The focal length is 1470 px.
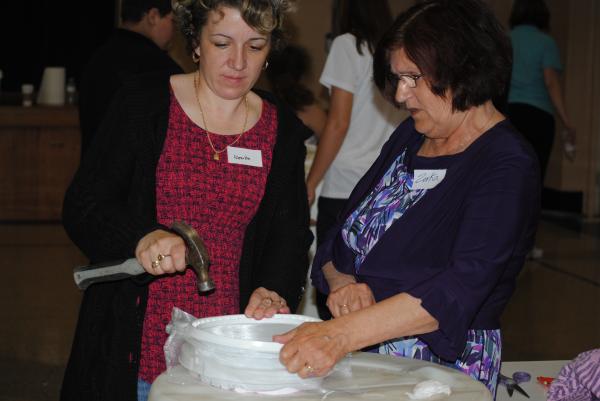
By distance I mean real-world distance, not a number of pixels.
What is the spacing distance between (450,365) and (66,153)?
9540 millimetres

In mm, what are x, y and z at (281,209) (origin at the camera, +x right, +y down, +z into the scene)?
(-44, 21, 3482)

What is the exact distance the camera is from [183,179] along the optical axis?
3.35 meters

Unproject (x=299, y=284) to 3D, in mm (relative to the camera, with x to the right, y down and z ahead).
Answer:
(-1, 198, 3453)

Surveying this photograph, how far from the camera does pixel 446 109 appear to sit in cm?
307

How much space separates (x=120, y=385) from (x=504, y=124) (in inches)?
39.4

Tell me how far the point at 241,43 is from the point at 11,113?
9.13m

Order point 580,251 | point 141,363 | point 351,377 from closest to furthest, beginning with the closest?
point 351,377 < point 141,363 < point 580,251

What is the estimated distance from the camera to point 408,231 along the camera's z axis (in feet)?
10.1

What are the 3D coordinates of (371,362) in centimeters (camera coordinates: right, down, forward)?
(14, 31, 284)

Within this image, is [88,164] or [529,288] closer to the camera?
[88,164]

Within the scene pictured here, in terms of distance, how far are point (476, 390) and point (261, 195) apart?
3.23 ft

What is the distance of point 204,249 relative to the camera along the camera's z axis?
292cm

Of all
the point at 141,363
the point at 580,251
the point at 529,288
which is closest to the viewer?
the point at 141,363

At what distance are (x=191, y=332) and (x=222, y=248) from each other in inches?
28.9

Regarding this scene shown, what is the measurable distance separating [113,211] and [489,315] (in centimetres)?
84

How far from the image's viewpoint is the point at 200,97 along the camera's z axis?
3.48 meters

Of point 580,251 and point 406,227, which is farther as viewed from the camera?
point 580,251

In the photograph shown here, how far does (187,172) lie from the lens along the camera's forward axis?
11.0ft

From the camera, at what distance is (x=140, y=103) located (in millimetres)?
3340

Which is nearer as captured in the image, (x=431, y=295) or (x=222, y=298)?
(x=431, y=295)

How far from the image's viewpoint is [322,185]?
621 cm

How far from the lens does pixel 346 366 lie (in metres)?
2.72
